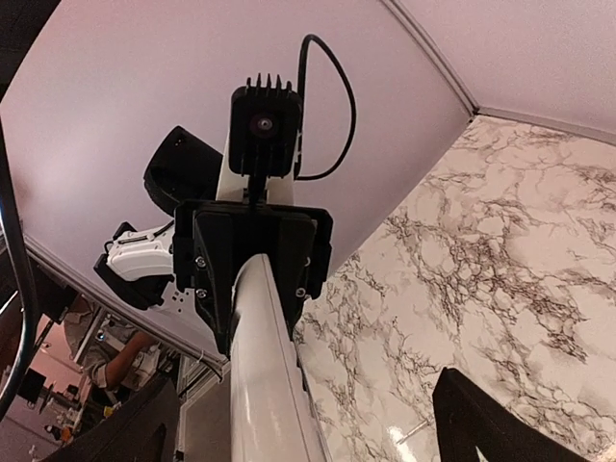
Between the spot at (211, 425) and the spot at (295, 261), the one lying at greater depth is the spot at (211, 425).
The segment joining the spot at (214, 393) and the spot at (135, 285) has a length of 21 inches.
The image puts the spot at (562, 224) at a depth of 16 inches.
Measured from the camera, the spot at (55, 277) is 31 inches away.
